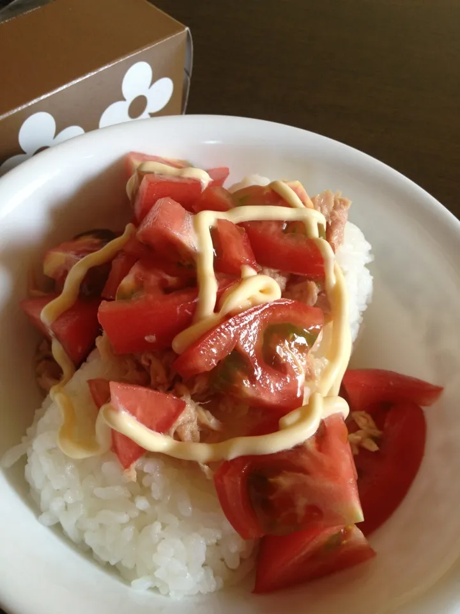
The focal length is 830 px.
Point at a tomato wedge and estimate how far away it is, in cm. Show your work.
Pixel: (292, 485)
Edge pixels: (222, 507), (353, 467)
Span in pixels = sqrt((353 - 222)^2 + (507 - 467)^2) = 137 px
Physical span: about 4.4 cm
Distance from the camera = focal length * physical span / span in pixels = 830 * 4.4 / 137 = 26.7 cm
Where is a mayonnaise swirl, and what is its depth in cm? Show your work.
Pixel: (204, 323)
Edge pixels: (61, 446), (329, 249)
Span in pixels = sqrt((329 - 61)^2 + (446 - 249)^2) = 333 px
Physical span: about 11.3 cm
Distance from the camera = focal length * physical span / span in pixels = 830 * 11.3 / 333 = 28.2 cm
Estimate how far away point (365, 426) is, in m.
0.307
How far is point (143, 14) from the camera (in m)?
0.343
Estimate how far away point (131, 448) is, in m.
0.267
